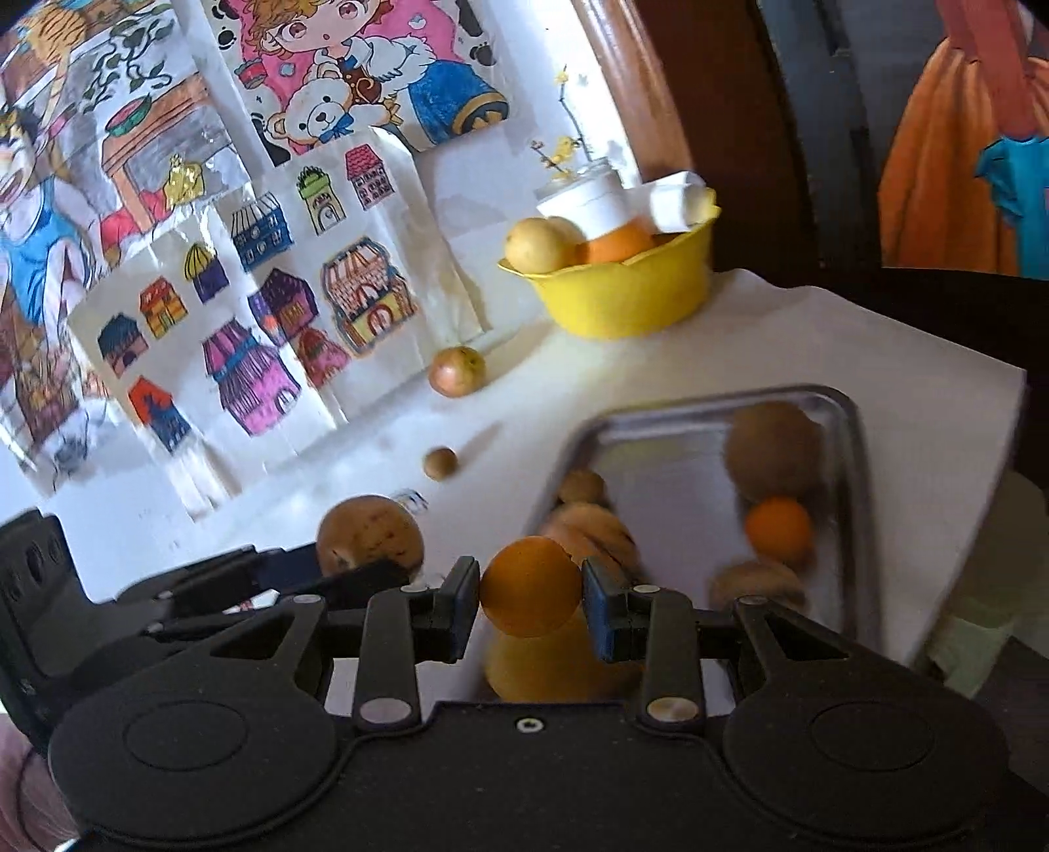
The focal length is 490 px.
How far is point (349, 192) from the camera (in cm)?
39.2
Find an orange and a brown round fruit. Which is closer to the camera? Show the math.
Orange: at (533, 584), depth ≈ 12.9 cm
Brown round fruit: at (457, 371), depth ≈ 45.4 cm
Comparison: 12.9 < 45.4
Answer: orange
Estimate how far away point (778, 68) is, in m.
0.407
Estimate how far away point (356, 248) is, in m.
0.419
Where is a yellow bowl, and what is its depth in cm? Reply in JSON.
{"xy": [642, 294], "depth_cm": 38.6}
